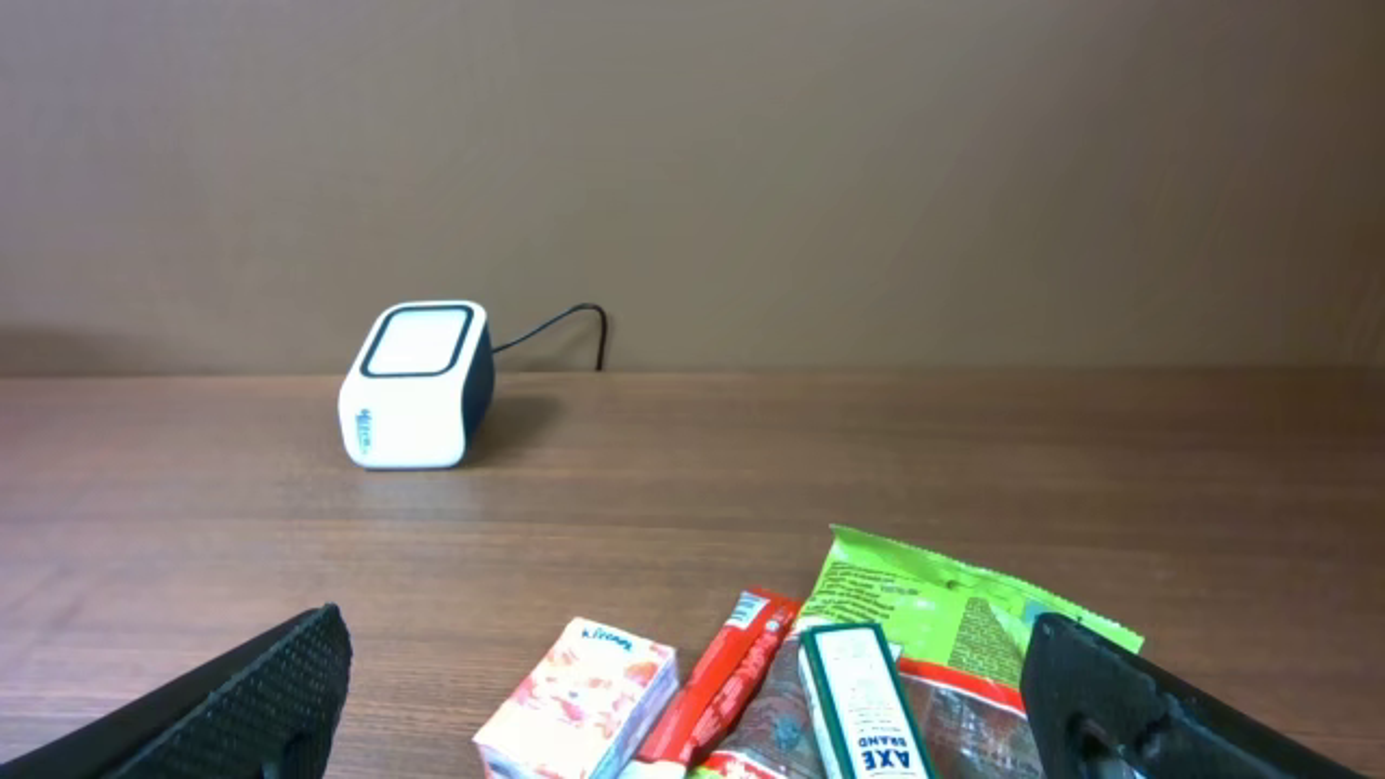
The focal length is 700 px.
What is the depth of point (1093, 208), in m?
0.550
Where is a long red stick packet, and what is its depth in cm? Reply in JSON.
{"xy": [704, 710], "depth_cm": 28.0}
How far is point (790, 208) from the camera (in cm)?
57.2
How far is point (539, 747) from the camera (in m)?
0.241
